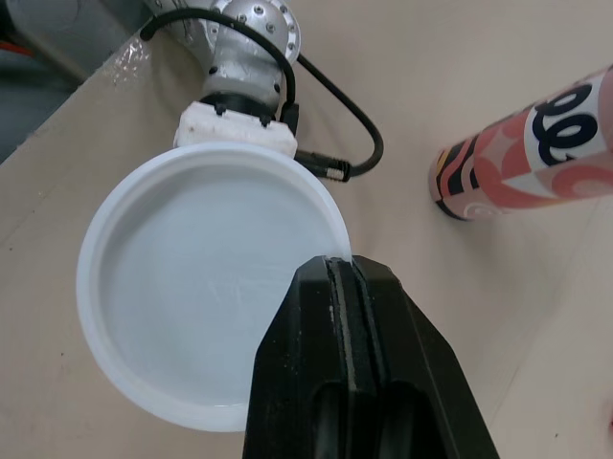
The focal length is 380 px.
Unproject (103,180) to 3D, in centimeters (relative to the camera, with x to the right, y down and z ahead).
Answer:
(-12.4, -3.2, 22.4)

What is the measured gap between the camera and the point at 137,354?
0.093 metres

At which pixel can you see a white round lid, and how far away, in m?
[206, 288], 0.102 m

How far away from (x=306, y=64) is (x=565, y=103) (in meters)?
0.155

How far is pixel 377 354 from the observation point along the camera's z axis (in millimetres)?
60

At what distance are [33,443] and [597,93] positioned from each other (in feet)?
1.113

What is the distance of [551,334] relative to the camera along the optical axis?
1.035ft

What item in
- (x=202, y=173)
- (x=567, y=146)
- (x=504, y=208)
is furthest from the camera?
(x=504, y=208)

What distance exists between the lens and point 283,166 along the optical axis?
0.096 m

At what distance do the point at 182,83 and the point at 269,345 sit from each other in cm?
23.0

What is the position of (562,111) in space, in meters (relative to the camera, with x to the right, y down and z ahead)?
(0.131, -0.063, 0.191)

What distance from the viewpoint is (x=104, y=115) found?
0.748ft

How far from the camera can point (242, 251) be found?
0.103 m

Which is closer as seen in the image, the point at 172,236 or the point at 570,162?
the point at 172,236

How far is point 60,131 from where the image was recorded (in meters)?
0.219

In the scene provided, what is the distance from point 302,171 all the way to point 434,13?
0.296 metres

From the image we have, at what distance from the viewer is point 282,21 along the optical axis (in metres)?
0.216

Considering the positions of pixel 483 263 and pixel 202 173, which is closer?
pixel 202 173
